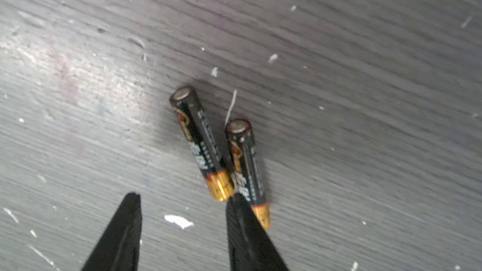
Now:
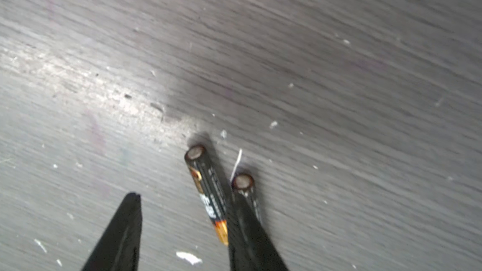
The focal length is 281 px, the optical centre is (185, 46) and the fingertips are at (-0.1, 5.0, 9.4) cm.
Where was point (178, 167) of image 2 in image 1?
[163, 115]
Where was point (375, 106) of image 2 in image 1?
[391, 31]
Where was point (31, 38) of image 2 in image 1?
out of view
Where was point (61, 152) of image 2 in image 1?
[27, 103]
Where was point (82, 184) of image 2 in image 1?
[53, 140]
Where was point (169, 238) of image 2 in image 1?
[156, 200]
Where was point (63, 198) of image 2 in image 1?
[33, 157]
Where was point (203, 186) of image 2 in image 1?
[192, 131]
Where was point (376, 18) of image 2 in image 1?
out of view
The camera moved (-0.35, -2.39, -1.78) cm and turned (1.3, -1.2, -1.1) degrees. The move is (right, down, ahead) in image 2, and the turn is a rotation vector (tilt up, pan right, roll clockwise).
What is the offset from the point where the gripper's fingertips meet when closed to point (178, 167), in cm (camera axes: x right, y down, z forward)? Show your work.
Match in image 1: (163, 115)
Lens distortion: small, but non-square pixels can throw off triangulation
Depth by eye ≈ 12.8 cm
Right of the camera ≈ -0.3 cm
Down from the camera ≈ 5.1 cm
Offset = (right, down, depth) - fingertips = (-0.3, 5.1, 12.8) - (-0.1, 5.0, 9.4) = (-0.2, 0.1, 3.4) cm
Between the fingers? no
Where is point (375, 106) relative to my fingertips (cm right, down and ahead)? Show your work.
Match in image 1: (391, 31)
Lens distortion: small
Corrected for the turn = (391, 31) rotated by (-1.3, 1.2, 1.1) degrees = (400, 41)
Disparity in y = 41 - 106 = -65 px
Pixels from centre = 41 - 46 = -5 px
Depth = (focal length · move down - pixels from centre · move ahead) / disparity = (281 · (-2.39) - (-5) · (-1.78)) / (-65) = (-671.59 - 8.9) / (-65) = -680.49 / (-65) = 10.5 cm
Right of the camera = (x - centre x) · depth / focal length = (375 - 185) · 10.5 / 281 = 7.1 cm
Down from the camera = (y - centre y) · depth / focal length = (106 - 46) · 10.5 / 281 = 2.2 cm
Offset = (right, down, depth) - fingertips = (7.1, 2.2, 10.5) - (-0.1, 5.0, 9.4) = (7.2, -2.8, 1.1) cm
Between the fingers? no
